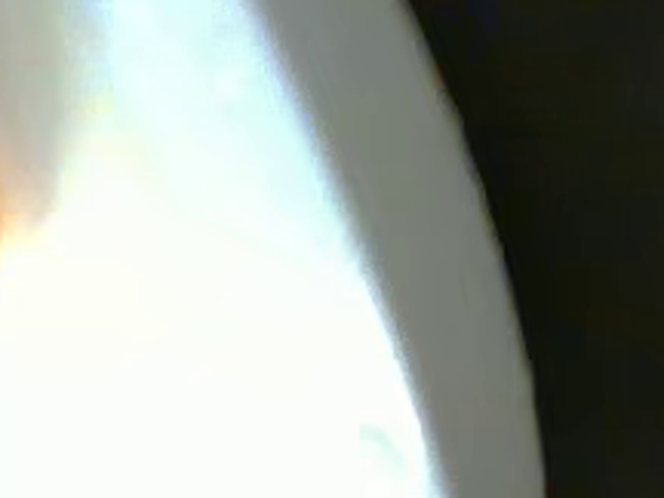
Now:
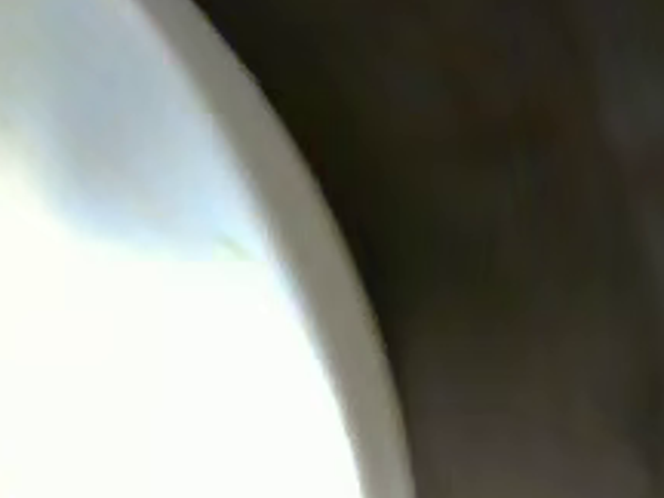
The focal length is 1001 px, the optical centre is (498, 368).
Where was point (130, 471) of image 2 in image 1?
[130, 411]
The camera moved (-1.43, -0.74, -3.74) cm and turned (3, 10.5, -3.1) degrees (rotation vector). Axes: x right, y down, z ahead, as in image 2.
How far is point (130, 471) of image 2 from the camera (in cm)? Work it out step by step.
In image 1: (130, 411)
Lens distortion: small
Without the rotation = (130, 411) rotated by (-3, -10.5, 3.1) degrees = (-101, 443)
Disparity in x = -101 - 130 = -231 px
Pixels from centre = -101 - 498 = -599 px
Depth = (focal length * move right - pixels from centre * move ahead) / disparity = (1001 * (-1.43) - (-599) * (-3.74)) / (-231) = (-1431.43 - 2240.26) / (-231) = -3671.69 / (-231) = 15.9 cm
